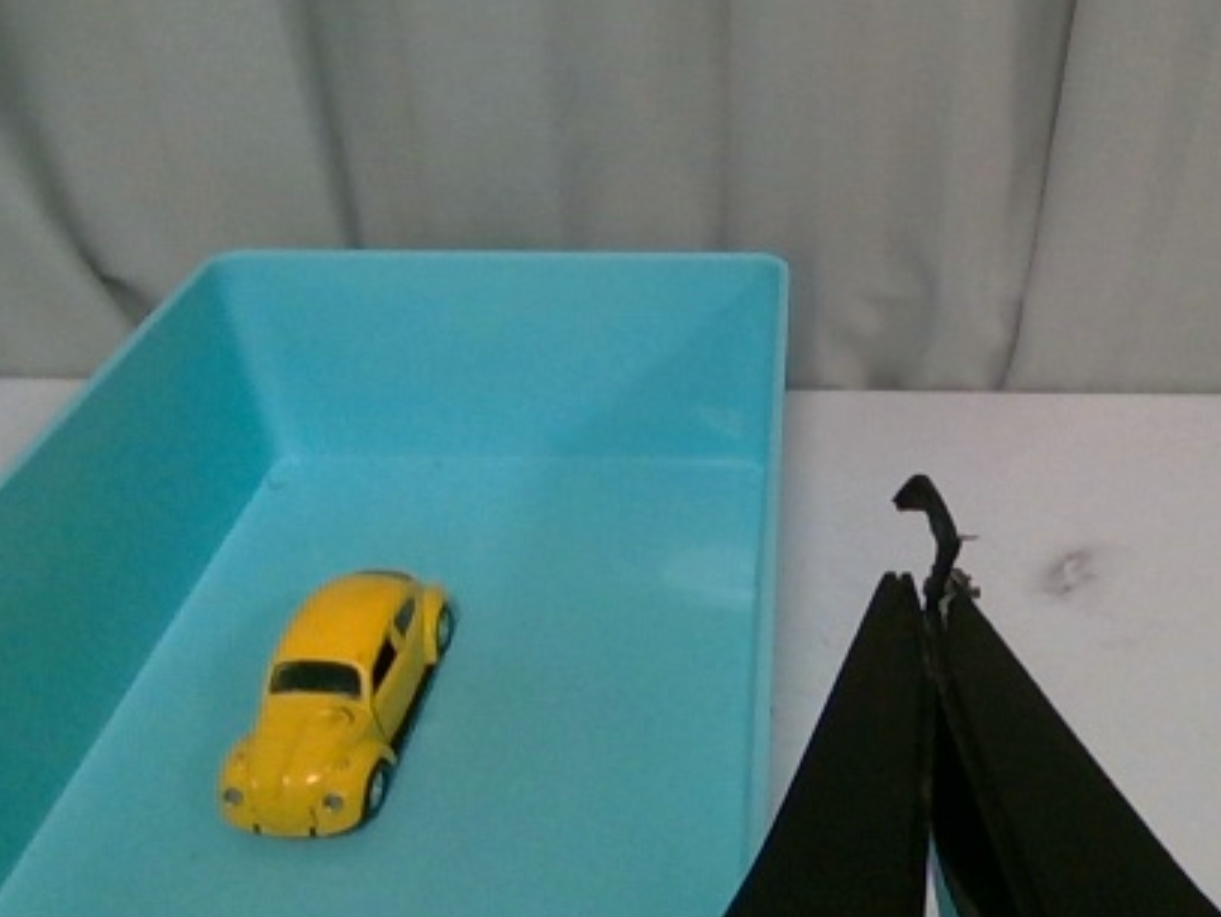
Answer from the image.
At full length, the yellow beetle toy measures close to 8.8 centimeters.
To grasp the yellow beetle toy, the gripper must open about 4.6 centimeters.
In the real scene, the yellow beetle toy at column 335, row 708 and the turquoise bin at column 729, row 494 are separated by 19.5 centimeters, point to point.
